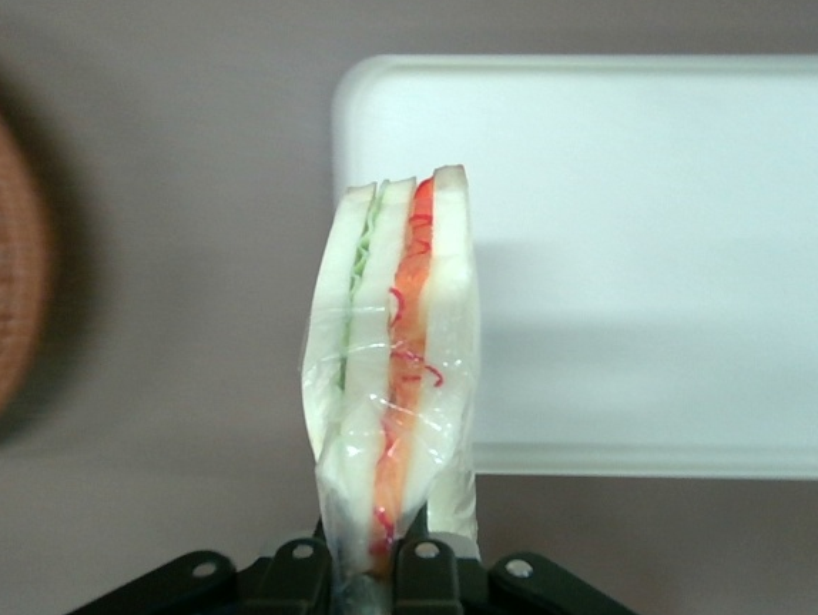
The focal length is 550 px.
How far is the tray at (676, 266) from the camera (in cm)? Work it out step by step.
True span ≈ 27.2 cm
Edge pixels: (603, 57), (603, 474)
Span in pixels = 474 - 57 = 417 px
Depth = focal length × true span / span in pixels = 550 × 27.2 / 417 = 35.9 cm
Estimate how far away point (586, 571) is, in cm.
40.5
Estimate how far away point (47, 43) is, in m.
0.338
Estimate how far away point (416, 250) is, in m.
0.172
